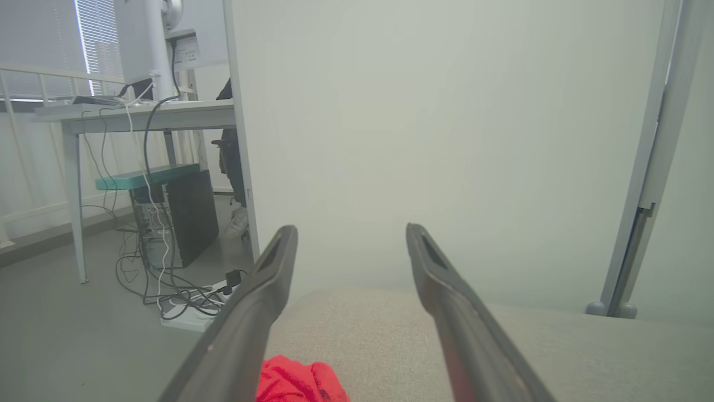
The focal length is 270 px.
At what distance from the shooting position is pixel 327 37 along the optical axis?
64.9cm

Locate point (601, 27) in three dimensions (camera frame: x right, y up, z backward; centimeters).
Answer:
(49.4, 38.1, -52.0)

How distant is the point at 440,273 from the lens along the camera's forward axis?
3.16 inches

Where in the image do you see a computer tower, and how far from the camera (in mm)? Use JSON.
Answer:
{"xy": [192, 217], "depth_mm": 1553}

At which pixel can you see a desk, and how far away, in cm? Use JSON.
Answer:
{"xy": [139, 111], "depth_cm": 84.8}

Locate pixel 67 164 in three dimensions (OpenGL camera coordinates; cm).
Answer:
(-125.6, 21.7, -112.2)

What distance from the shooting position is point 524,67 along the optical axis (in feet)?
1.888

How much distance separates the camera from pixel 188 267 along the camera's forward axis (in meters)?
1.469

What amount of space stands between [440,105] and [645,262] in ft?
2.036

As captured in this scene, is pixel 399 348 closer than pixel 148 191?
Yes

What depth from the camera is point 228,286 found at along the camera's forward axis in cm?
119.5

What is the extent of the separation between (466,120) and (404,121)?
14.5cm

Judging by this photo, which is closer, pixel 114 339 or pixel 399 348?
pixel 399 348

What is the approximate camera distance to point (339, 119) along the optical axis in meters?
0.701

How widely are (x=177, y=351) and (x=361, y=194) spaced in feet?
2.660

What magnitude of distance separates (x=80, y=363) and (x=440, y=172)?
1268 mm

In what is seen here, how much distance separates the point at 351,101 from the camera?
68.1cm

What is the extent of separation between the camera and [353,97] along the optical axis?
678 mm

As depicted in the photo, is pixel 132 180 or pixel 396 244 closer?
pixel 396 244
